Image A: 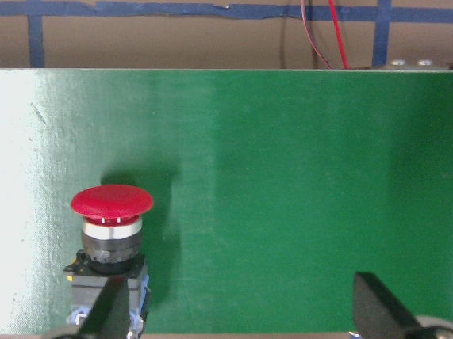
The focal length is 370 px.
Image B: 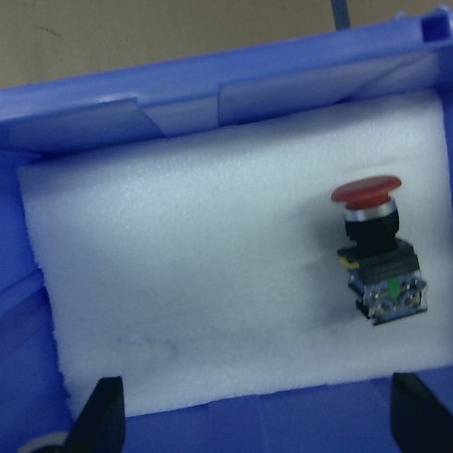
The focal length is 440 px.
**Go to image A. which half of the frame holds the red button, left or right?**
left

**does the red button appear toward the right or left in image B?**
right

